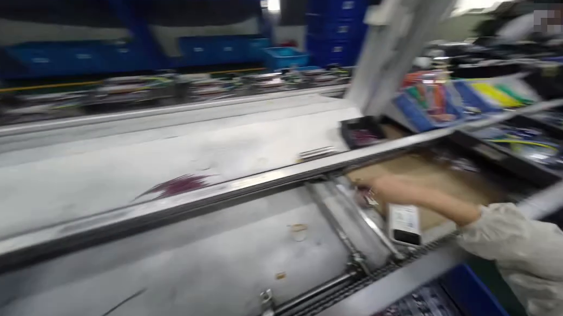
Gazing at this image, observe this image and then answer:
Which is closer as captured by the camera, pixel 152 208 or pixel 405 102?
pixel 152 208

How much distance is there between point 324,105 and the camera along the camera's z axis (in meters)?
0.624

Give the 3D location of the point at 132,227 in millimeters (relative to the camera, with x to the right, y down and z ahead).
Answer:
(-317, 198, 393)

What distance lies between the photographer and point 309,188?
497 mm

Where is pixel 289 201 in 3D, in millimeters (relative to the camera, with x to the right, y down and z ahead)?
(25, 164, 479)

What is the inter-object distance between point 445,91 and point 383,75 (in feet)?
0.978

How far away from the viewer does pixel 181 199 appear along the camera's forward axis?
1.308ft

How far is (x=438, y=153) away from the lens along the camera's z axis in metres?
0.588

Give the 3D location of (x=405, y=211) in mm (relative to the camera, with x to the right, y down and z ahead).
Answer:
(322, 184, 406)

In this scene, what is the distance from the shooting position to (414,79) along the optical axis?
2.010 feet

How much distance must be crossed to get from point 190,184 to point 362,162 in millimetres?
498

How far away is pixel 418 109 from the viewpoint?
21.99 inches

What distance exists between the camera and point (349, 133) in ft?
1.712

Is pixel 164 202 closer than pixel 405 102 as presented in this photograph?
Yes

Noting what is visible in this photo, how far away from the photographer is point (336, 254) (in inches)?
14.78

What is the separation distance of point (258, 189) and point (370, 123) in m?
0.472

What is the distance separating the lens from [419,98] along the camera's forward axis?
1.944 ft

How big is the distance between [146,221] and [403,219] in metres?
0.600

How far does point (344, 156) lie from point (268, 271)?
406 millimetres

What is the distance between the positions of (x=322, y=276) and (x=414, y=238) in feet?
0.789
